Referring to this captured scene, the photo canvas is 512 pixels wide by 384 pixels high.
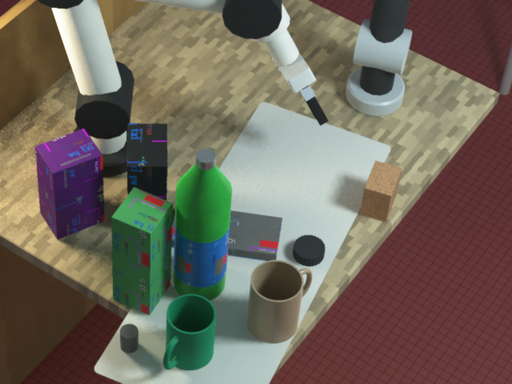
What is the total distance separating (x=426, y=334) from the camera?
3.381m

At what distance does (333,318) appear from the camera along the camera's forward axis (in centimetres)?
339.5

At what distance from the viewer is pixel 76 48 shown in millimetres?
2379

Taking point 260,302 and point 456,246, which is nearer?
point 260,302

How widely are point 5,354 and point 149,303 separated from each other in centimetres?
83.3

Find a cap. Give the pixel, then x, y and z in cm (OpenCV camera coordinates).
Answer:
(309, 250), at (9.1, 10.0, 246.8)

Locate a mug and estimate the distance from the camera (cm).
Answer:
[274, 314], 229.9 cm

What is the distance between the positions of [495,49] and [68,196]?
1.959 meters

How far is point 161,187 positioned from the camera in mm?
2414

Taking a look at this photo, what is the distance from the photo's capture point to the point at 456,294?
346.7 cm

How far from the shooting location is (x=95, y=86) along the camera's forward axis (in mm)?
2441

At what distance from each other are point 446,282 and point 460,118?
2.756 ft

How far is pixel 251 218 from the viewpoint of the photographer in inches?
98.76

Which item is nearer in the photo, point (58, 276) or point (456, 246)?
point (58, 276)

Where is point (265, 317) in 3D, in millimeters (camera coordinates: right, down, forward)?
(15, 200, 2311)

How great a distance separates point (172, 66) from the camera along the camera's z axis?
9.110 ft

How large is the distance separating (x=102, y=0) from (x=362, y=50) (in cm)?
50.8

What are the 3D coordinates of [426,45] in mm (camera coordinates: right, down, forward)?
(478, -411, 4047)

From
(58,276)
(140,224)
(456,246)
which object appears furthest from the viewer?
(456,246)
